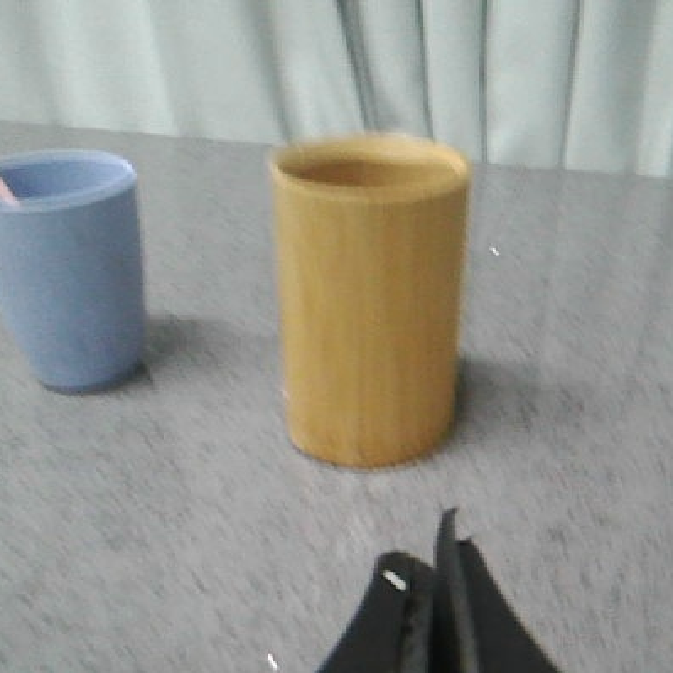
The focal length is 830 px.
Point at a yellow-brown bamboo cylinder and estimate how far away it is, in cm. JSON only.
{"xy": [370, 206], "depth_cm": 30.4}
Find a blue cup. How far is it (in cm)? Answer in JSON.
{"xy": [61, 253], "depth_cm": 37.5}
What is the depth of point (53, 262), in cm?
37.6
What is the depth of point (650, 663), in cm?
28.1
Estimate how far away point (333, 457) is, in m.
0.369
